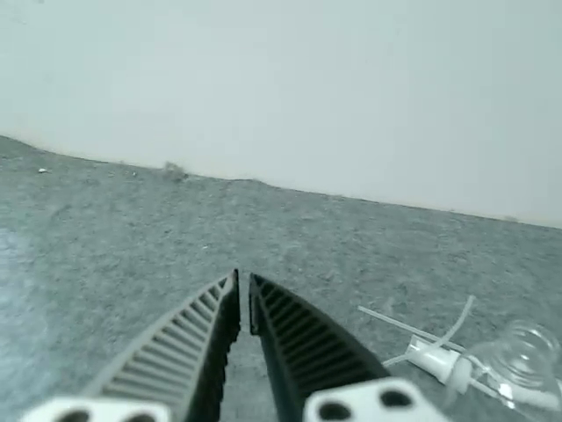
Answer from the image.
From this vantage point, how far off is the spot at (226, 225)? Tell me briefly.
Depth: 17.5 inches.

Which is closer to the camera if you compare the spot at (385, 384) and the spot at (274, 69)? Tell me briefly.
It's the spot at (385, 384).

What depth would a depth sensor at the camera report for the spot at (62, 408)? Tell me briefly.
Its depth is about 2.8 inches.

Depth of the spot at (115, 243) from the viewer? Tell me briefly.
Close to 16.2 inches.

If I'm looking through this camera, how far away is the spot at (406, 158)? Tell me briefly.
Around 20.0 inches.

